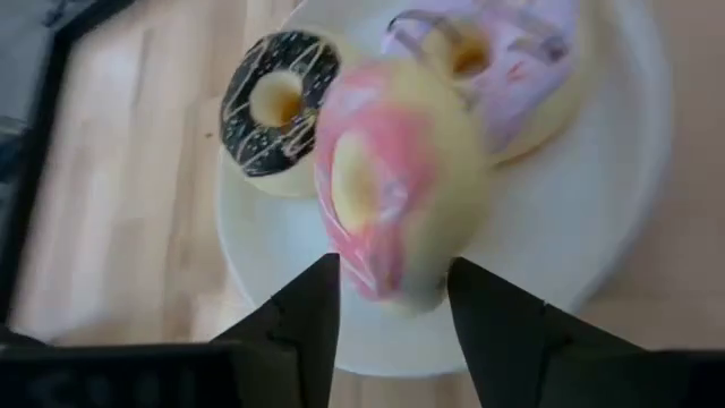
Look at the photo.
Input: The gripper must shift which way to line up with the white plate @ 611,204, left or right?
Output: right
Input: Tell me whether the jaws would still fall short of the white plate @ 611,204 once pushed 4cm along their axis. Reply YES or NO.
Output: NO
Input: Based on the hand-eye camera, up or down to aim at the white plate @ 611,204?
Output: up
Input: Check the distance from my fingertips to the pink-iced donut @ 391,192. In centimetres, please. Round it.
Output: about 3cm
